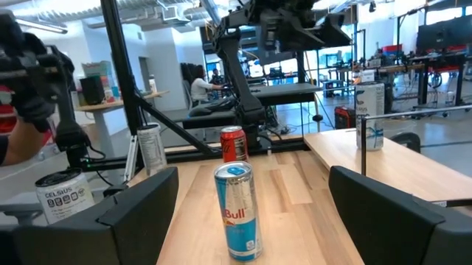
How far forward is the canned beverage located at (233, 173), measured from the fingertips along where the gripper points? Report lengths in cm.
18.3 centimetres
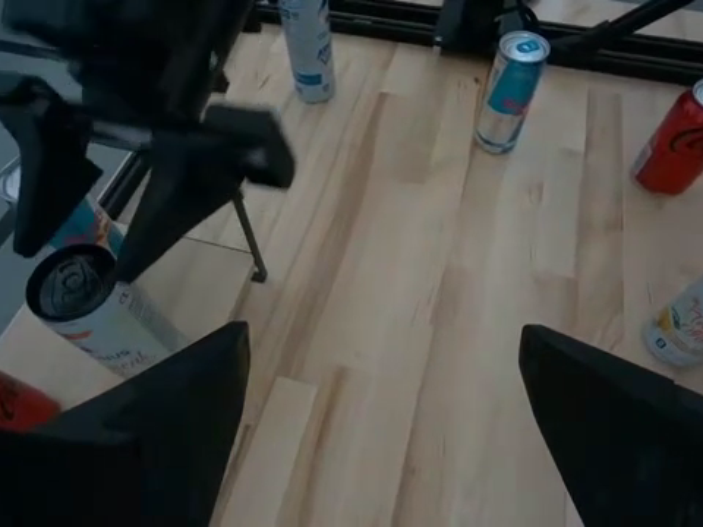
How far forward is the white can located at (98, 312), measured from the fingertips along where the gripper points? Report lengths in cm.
15.7 centimetres
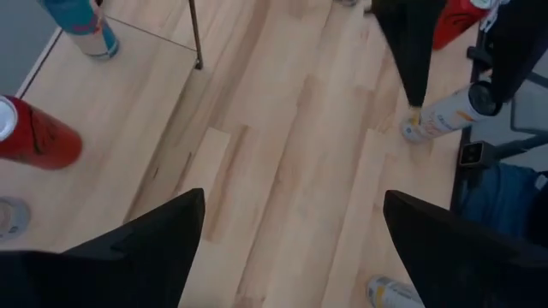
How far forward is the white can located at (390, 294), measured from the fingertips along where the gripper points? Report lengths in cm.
21.0 centimetres
